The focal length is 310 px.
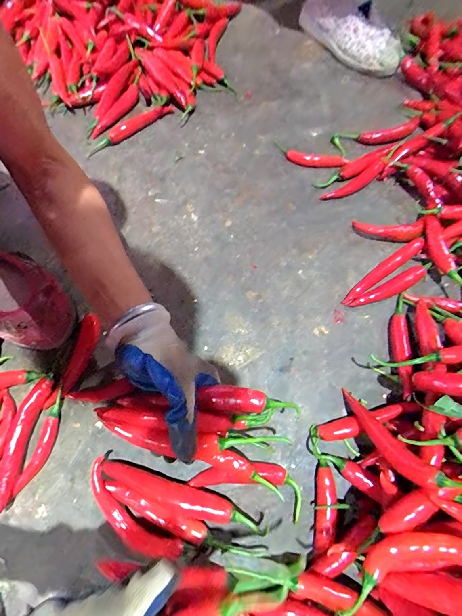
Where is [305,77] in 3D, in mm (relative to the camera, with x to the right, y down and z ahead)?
(138, -426, 576)

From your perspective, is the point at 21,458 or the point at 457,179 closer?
the point at 21,458

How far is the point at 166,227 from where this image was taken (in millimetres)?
453

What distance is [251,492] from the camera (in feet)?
1.053

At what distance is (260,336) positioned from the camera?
1.257 feet

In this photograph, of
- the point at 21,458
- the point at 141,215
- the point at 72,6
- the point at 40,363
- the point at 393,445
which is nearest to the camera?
the point at 393,445

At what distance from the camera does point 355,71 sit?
561mm

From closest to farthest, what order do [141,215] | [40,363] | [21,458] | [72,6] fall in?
1. [21,458]
2. [40,363]
3. [141,215]
4. [72,6]

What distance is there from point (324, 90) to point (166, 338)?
53.0 cm

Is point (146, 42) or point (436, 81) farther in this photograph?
point (146, 42)

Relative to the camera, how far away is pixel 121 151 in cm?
51.5

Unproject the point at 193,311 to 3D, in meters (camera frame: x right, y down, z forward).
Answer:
(-0.048, 0.004, 0.397)

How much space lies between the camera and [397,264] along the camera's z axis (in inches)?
15.70

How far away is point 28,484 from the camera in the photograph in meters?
0.327

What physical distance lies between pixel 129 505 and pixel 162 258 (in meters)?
0.292

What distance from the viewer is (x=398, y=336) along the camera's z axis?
365 millimetres

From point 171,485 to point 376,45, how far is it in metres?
0.732

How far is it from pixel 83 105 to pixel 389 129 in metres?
0.518

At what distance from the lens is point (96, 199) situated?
326mm

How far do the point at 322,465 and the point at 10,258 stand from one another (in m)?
0.438

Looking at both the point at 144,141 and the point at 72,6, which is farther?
the point at 72,6

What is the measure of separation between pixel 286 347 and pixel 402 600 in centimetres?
23.3

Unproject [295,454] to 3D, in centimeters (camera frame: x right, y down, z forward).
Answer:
(6.9, 15.7, 33.4)
